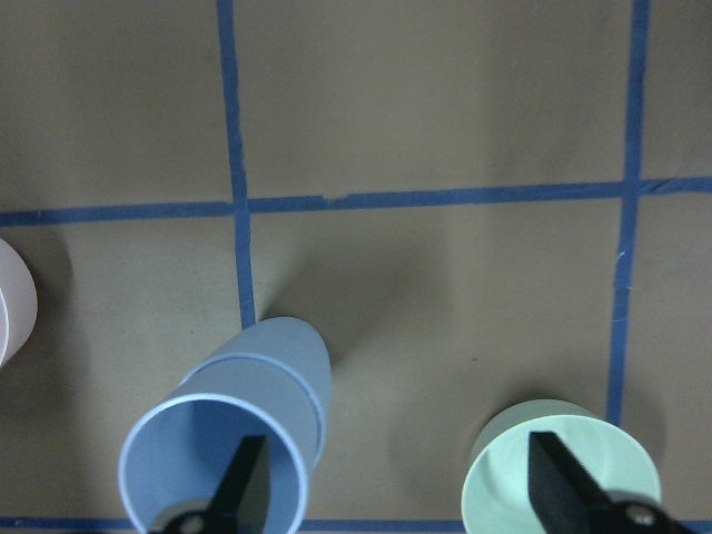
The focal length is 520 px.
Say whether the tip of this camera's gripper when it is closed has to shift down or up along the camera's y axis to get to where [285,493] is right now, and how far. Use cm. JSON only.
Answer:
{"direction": "down", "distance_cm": 4.5}

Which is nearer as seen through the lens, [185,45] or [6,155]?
[185,45]

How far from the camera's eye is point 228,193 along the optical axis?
0.335 m

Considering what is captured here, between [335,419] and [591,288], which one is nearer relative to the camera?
[591,288]

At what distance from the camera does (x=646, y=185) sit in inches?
12.39

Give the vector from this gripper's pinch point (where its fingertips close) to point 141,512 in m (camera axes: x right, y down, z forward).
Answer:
(-0.106, 0.049, 0.064)

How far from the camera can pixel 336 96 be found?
317 millimetres

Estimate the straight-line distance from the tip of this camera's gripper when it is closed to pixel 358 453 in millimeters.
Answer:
223

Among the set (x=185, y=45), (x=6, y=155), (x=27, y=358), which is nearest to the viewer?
(x=185, y=45)

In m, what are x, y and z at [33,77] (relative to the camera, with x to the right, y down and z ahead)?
(-0.207, -0.121, 0.328)

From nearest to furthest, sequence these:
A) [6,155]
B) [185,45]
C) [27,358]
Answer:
[185,45] < [6,155] < [27,358]

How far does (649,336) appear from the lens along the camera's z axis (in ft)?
1.100

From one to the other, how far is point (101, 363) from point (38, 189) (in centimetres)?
12.6

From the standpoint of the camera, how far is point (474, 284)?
33.6cm

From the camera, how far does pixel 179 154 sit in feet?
1.090

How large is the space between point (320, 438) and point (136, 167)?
0.211 m

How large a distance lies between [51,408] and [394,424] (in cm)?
25.1

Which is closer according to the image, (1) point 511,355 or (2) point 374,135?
(2) point 374,135

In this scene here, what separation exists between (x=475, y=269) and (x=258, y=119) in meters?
0.167

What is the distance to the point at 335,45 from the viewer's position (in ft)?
1.019

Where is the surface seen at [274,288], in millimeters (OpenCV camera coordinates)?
(-56, 15, 347)

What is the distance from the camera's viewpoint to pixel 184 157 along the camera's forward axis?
332 millimetres

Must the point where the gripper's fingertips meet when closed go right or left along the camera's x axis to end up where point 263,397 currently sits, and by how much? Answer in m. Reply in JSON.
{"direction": "left", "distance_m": 0.053}

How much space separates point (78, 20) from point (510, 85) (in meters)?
0.267

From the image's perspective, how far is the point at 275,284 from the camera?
0.347 meters

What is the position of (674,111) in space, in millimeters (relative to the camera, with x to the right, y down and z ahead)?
(187, -92, 304)

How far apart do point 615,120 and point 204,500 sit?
1.011 feet
